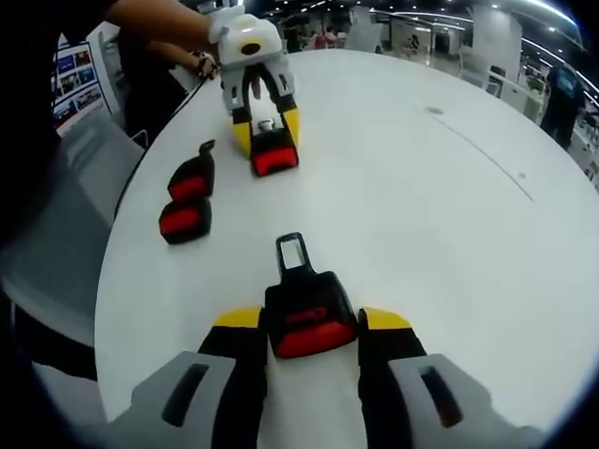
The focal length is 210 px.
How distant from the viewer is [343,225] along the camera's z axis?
16.9cm

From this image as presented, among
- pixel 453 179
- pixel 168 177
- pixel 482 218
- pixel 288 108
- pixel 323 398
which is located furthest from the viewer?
pixel 168 177

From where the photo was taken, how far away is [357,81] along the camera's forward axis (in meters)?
0.447

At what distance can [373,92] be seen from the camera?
37.5 cm

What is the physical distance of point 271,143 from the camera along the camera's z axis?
21.6 centimetres

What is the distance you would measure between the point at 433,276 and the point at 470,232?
6.4 cm

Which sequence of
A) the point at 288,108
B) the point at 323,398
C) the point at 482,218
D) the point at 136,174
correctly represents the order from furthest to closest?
the point at 136,174 > the point at 288,108 > the point at 482,218 > the point at 323,398

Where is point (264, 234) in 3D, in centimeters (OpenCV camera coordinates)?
(-3.0, 0.8, 17.7)

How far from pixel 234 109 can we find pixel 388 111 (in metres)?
0.255

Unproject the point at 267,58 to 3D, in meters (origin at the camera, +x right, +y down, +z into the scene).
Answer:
(-0.040, -0.204, 0.192)

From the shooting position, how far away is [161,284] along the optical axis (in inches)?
6.32

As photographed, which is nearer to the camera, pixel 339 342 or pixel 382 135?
pixel 339 342

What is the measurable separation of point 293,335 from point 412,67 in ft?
3.382

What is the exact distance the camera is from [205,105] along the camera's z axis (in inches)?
21.57

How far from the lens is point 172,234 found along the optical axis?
171 mm

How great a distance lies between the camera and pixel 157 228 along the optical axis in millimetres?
210

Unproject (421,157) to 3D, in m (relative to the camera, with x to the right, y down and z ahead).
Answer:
(0.147, -0.082, 0.210)

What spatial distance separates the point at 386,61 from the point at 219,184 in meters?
1.044

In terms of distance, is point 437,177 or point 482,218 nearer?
point 482,218

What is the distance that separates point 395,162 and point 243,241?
7.17 inches

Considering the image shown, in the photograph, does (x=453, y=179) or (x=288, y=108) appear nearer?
(x=453, y=179)

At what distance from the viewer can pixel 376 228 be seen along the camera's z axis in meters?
0.162

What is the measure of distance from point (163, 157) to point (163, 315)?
33.7 cm
